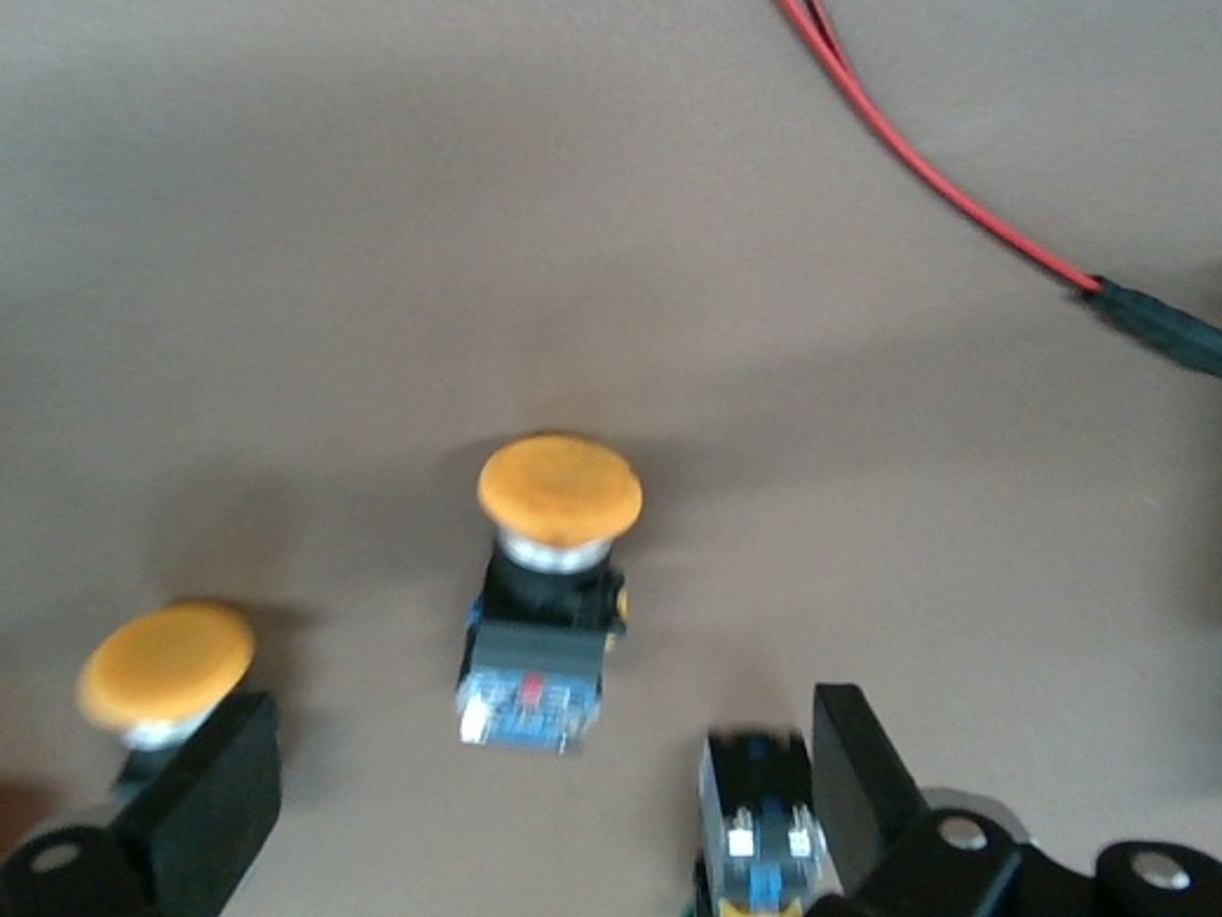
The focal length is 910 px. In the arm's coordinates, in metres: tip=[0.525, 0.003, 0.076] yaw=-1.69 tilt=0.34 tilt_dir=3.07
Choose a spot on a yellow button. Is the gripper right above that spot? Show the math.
Yellow button: pixel (557, 488)
Spot straight below the gripper: (558, 546)
Gap right in the picture ≈ 0.000 m
Gap up in the picture ≈ 0.009 m
Picture right, in the arm's axes = (cos(yaw), sin(yaw)) = (cos(-1.69), sin(-1.69)) = (-0.119, -0.993)
Picture up, in the arm's axes = (-sin(yaw), cos(yaw)) = (0.993, -0.119)
Move = gap right × picture right + gap up × picture up = 0.000 × (-0.119, -0.993) + 0.009 × (0.993, -0.119) = (0.009, -0.001) m
New position = tip + move = (0.525, 0.003) + (0.009, -0.001) = (0.534, 0.002) m
Distance to move = √(0.009² + (-0.001)²) = 0.009 m
Lined up (within 0.02 m)? 0.009 < 0.02, so yes
